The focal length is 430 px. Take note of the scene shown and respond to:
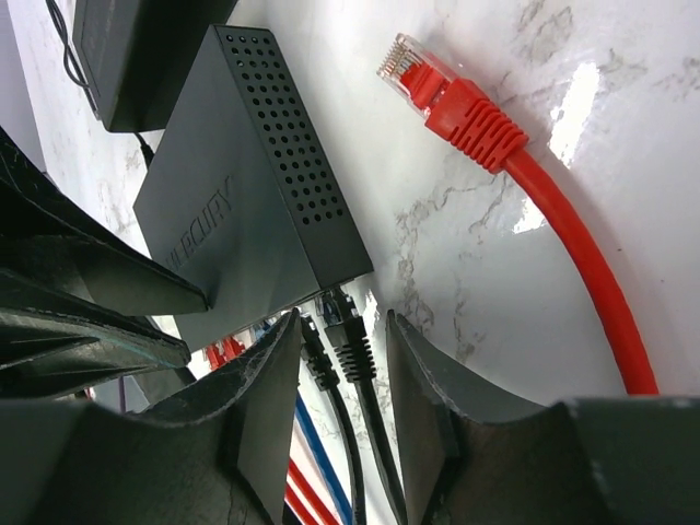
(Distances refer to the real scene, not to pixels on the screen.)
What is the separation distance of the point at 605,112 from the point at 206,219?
0.154m

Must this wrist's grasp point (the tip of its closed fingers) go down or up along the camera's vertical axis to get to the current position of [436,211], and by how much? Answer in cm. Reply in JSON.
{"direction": "up", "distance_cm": 3.6}

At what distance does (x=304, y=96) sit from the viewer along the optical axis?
0.157m

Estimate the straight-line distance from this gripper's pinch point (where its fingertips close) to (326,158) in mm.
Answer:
60

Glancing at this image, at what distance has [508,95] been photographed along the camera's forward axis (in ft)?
0.336

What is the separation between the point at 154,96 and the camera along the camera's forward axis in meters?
0.210

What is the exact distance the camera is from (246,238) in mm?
166

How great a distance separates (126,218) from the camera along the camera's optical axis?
37.6cm

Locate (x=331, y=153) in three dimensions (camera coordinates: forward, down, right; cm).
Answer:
(15.4, -4.0, -0.6)

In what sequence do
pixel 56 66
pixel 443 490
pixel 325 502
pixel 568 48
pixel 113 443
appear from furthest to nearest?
1. pixel 56 66
2. pixel 325 502
3. pixel 568 48
4. pixel 443 490
5. pixel 113 443

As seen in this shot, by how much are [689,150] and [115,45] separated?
210 millimetres

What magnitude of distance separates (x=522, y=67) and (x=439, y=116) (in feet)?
0.070

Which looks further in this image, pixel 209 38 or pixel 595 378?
pixel 209 38

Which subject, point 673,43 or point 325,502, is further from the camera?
point 325,502

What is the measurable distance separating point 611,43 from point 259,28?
0.392ft

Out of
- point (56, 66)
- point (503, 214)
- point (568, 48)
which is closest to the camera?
point (568, 48)

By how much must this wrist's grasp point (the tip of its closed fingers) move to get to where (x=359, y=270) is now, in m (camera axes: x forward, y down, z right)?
(0.000, -0.018, 0.006)

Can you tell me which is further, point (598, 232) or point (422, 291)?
point (422, 291)

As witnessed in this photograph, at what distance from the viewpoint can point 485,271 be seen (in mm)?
120

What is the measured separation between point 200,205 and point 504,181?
0.436 feet

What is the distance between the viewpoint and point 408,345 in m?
0.109

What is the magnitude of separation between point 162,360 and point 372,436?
0.312 feet

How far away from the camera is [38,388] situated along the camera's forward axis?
179mm

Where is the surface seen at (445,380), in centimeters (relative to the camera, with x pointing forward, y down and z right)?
(8.7, 2.4, 2.0)

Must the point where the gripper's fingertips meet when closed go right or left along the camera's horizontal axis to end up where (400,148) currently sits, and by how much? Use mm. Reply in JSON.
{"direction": "right", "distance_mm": 18}

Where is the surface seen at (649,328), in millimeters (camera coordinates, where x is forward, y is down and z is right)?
(93, 14, 66)

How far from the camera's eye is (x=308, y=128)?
15.6 cm
